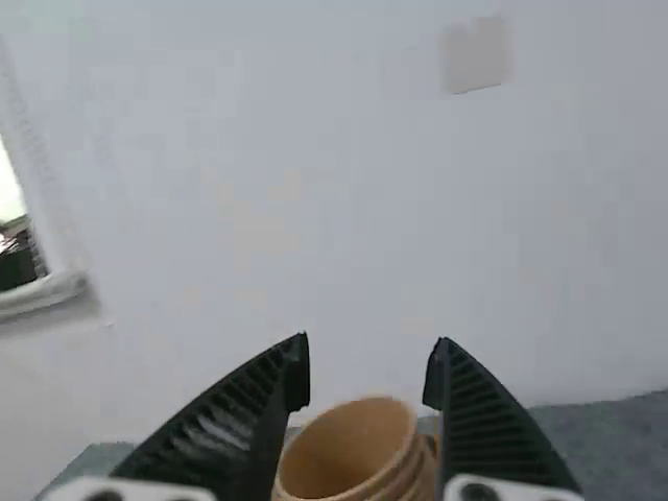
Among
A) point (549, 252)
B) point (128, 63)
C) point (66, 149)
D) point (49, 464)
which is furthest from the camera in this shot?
point (49, 464)

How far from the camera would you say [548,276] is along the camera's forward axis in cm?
46.8

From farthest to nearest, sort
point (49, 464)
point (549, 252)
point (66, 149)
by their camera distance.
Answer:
point (49, 464) → point (66, 149) → point (549, 252)

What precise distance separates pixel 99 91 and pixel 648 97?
0.55 metres

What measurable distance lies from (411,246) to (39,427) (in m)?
0.69

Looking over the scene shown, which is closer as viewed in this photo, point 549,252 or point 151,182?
point 549,252

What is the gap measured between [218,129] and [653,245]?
445 millimetres

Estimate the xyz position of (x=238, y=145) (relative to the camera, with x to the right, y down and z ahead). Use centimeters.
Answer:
(-11.5, -11.4, 50.9)

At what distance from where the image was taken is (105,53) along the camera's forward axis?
1.685ft

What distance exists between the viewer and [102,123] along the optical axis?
21.46 inches

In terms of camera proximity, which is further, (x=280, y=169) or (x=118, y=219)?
(x=118, y=219)

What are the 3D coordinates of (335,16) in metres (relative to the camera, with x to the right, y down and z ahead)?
(-0.008, -0.221, 0.445)

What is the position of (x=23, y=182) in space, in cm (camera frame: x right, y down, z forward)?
(-40.6, -8.7, 59.7)

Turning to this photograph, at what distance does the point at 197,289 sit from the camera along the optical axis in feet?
1.94

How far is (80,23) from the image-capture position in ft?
1.67

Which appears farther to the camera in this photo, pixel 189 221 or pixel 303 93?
pixel 189 221

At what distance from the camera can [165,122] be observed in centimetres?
52.2

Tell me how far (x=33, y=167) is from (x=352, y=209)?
1.354ft

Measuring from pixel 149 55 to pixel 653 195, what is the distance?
0.51 metres

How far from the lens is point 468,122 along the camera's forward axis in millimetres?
447

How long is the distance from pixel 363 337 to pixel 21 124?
0.49 metres

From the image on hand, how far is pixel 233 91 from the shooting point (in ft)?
1.61

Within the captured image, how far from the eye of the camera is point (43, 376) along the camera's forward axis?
719 mm
